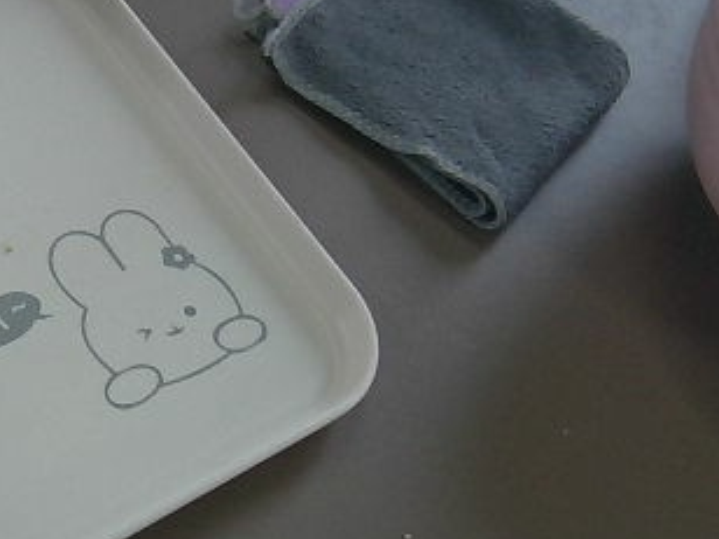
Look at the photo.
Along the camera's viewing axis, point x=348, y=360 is 347 mm out.
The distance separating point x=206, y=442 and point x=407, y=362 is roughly 79 mm.
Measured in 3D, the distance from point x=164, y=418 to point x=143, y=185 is 88 mm.
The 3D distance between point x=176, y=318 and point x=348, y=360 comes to 57 mm.
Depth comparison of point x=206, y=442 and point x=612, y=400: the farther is point x=612, y=400.
